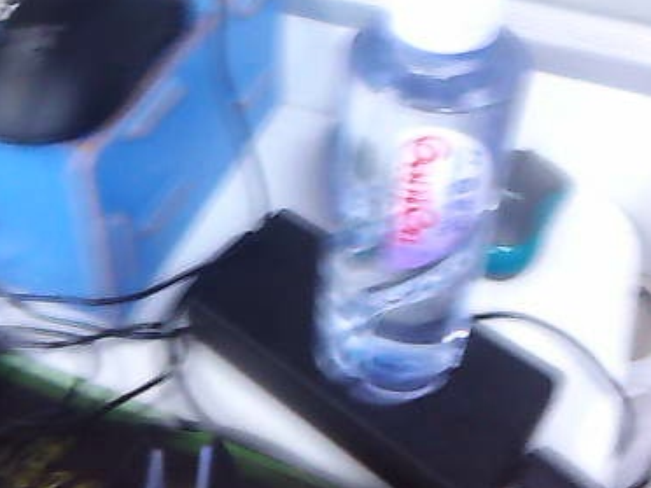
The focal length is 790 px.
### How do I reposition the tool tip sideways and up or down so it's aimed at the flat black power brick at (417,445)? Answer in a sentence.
The gripper is lined up with the flat black power brick at (417,445) once it moves 7.0 centimeters to the right and 19.1 centimeters down.

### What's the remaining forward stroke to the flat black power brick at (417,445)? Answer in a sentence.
In the pointing direction, the distance still to close between the jaws and the flat black power brick at (417,445) is 14.5 centimeters.

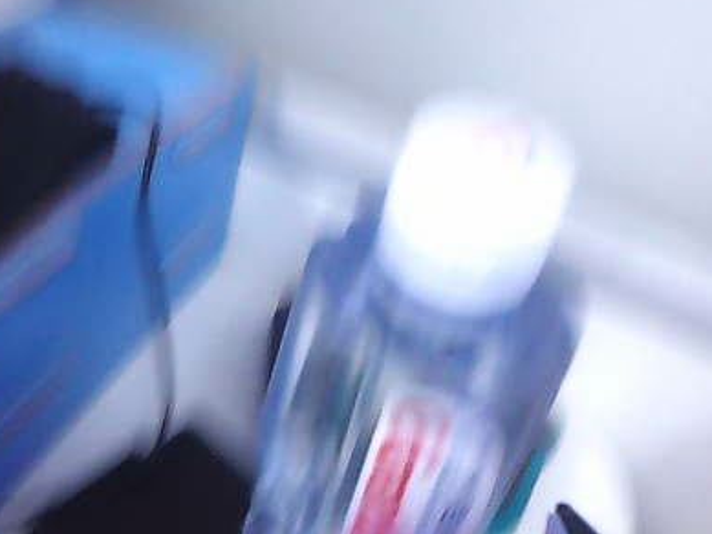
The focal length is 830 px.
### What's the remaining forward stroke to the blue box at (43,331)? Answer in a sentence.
In the pointing direction, the distance still to close between the jaws and the blue box at (43,331) is 15.5 centimeters.

